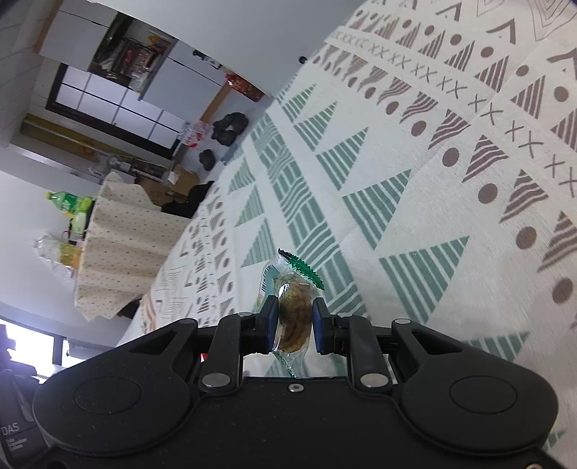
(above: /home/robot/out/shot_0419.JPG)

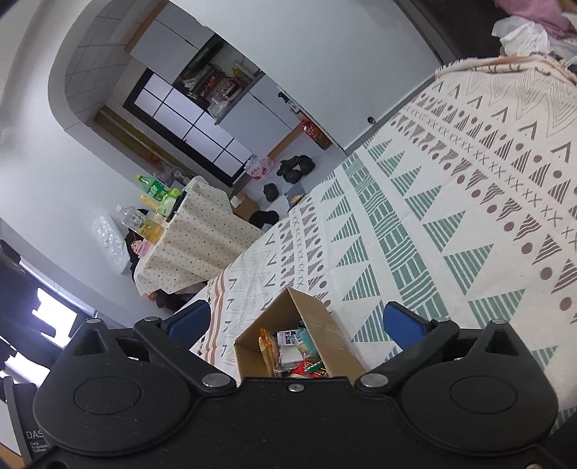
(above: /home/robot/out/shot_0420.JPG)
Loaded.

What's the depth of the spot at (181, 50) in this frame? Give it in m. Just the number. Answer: 2.127
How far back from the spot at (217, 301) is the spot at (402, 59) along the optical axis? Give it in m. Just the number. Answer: 0.445
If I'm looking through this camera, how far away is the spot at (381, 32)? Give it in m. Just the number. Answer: 1.200
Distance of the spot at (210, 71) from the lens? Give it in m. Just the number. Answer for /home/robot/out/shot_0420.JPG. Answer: 2.580
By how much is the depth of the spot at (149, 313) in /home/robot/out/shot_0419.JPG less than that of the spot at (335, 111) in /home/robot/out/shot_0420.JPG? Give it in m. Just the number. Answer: 0.871
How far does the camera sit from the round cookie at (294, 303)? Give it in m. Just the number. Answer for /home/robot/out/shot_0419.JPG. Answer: 0.134
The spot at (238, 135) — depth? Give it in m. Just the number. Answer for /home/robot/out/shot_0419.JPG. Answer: 1.712
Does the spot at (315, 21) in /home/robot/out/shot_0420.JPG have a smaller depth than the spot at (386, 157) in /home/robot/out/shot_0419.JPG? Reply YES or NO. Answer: NO
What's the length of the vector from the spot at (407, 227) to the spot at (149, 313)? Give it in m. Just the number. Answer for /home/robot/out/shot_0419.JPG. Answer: 0.743
